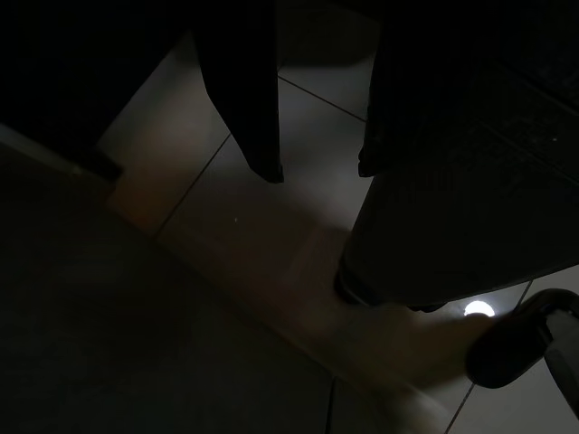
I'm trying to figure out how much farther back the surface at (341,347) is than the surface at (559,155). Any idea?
~0.482 meters
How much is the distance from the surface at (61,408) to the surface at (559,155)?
~0.148 meters
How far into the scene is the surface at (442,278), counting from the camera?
~0.163 meters
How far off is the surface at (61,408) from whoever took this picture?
~0.105 meters
